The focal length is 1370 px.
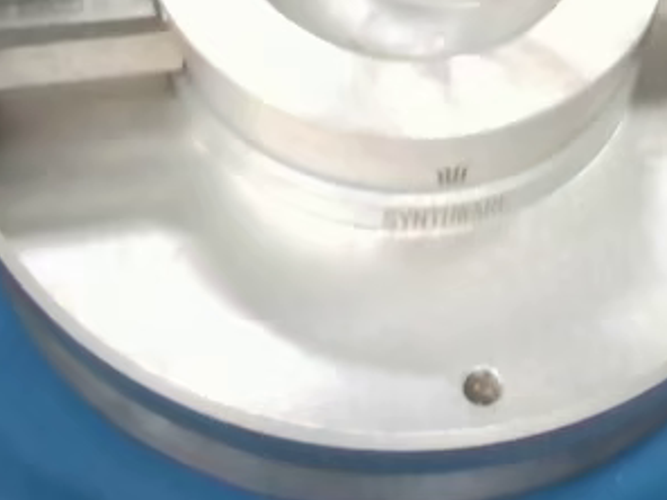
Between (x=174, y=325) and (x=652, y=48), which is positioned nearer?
(x=174, y=325)

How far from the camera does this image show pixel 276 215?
20.9 centimetres

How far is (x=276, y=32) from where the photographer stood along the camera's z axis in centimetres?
19.3

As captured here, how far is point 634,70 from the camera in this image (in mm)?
206

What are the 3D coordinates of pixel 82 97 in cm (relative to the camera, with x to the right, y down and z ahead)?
(-3.9, -2.4, 21.8)

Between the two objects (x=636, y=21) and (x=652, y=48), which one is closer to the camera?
(x=636, y=21)

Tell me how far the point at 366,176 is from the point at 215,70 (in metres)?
0.026

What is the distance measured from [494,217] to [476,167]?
0.51 inches

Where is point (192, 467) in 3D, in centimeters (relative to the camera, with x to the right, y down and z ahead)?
(-2.1, 3.3, 21.9)

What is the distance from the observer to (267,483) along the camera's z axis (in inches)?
8.43

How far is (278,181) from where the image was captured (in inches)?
8.09

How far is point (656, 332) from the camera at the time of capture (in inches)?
7.89

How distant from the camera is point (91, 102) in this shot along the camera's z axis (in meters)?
0.217

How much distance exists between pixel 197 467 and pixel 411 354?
0.041 metres

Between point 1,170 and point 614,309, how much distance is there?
94 mm

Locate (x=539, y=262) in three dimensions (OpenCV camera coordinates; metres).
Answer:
(0.031, 0.002, 0.205)

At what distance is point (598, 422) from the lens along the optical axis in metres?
0.199

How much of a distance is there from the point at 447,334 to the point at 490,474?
0.024 metres

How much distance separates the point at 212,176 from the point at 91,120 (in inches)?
0.83

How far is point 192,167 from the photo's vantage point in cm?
21.2
